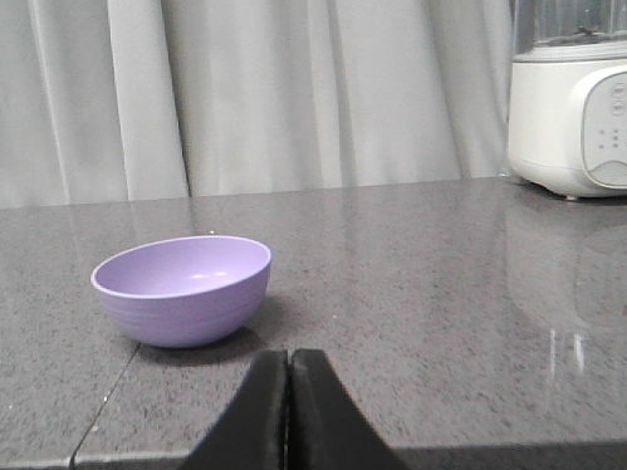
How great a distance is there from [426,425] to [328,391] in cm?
27.3

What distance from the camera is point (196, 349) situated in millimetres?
452

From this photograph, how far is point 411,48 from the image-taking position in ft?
2.951

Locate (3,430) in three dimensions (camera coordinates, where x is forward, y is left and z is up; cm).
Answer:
(36.9, 18.7, -11.8)

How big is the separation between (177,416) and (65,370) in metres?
0.115

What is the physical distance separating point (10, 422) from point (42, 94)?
685 mm

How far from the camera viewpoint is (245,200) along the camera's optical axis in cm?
91.0

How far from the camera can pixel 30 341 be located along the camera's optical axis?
48.7 centimetres

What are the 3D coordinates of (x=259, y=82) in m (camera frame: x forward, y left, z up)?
(0.919, 0.080, 0.226)

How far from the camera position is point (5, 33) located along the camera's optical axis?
0.901 meters

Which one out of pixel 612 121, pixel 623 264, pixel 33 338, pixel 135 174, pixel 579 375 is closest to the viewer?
pixel 579 375

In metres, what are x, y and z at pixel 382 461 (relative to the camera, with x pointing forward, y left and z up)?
(0.079, -0.009, -0.029)

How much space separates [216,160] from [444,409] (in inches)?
26.21

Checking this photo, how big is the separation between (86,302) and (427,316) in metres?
0.304

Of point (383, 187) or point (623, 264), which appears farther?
point (383, 187)

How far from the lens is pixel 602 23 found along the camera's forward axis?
79.2 centimetres

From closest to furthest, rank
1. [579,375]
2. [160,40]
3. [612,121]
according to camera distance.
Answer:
[579,375], [612,121], [160,40]

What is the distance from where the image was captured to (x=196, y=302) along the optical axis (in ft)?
1.334

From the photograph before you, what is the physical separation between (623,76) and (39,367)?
651mm

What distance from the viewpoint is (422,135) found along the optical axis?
36.95 inches

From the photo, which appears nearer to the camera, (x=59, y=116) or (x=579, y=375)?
(x=579, y=375)

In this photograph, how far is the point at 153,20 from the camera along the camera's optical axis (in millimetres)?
870
